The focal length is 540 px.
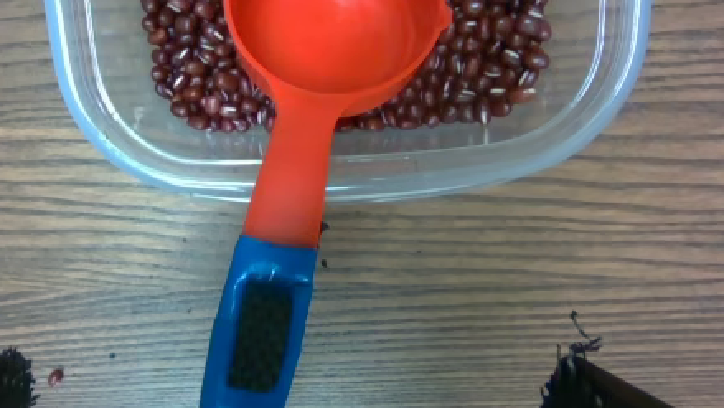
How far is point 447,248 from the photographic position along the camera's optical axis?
23.2cm

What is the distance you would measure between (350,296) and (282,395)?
3.89 inches

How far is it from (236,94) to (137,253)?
8.5cm

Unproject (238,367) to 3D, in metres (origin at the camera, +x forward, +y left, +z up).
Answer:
(0.133, 0.031, -0.041)

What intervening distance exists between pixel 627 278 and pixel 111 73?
0.754 ft

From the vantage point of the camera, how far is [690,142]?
0.23 meters

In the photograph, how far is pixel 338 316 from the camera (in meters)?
0.23

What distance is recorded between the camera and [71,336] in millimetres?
223

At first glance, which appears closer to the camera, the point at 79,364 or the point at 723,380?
the point at 79,364

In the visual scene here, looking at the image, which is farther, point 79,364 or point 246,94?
point 79,364

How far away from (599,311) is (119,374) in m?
0.21

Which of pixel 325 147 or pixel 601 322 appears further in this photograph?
pixel 601 322

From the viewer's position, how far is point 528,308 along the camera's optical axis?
0.24 m

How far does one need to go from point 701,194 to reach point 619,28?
0.12m

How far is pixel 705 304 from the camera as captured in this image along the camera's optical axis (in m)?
0.25

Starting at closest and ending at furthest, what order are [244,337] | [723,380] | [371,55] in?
[244,337] → [371,55] → [723,380]

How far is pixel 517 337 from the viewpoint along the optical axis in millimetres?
243

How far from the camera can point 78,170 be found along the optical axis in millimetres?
210

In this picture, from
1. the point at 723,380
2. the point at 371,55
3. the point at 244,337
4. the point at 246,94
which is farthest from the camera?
the point at 723,380

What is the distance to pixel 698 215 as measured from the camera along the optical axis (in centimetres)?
23.9

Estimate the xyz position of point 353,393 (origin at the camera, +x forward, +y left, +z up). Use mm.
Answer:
(241, 4, -84)

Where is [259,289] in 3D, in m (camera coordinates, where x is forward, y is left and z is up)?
(0.136, 0.026, -0.022)

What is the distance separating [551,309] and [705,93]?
0.10 metres
